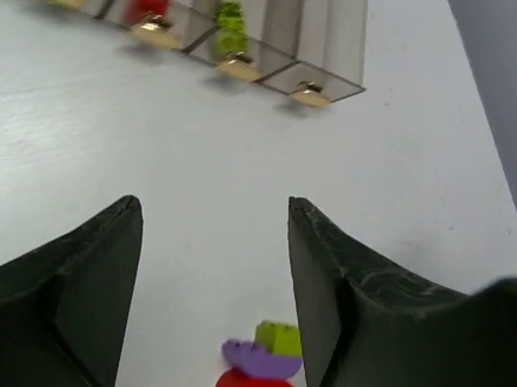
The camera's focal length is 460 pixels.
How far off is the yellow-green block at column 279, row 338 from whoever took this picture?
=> approximately 15.2 inches
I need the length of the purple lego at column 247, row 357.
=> approximately 2.5 inches
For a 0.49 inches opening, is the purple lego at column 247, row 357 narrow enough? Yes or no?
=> no
